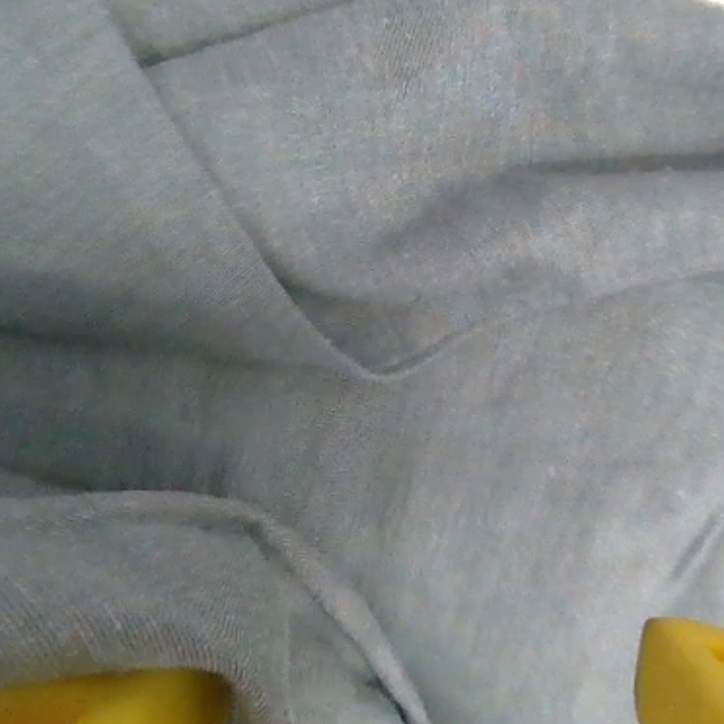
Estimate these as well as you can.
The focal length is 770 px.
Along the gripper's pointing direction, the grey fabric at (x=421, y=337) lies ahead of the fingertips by 94mm.
